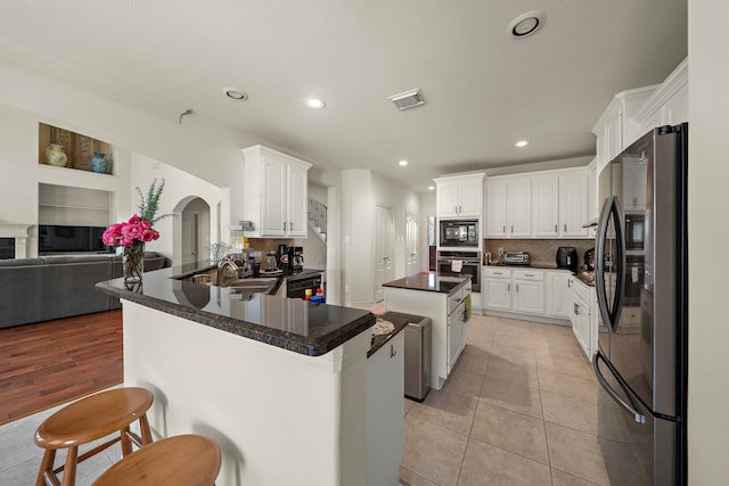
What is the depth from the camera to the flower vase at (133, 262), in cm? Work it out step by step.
Opposite edges: (135, 240), (132, 284)
True size across the view ≈ 27.3 cm
Apparent size = √((135 - 132)² + (284 - 240)²) = 44 px
Focal length ≈ 270 px
Depth = focal length × true size / apparent size = 270 × 27.3 / 44 = 167.5 cm
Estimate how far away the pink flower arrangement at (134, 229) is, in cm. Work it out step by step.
Opposite edges: (102, 240), (152, 226)
True size across the view ≈ 32.9 cm
Apparent size = √((152 - 102)² + (240 - 226)²) = 52 px
Depth = focal length × true size / apparent size = 270 × 32.9 / 52 = 170.8 cm
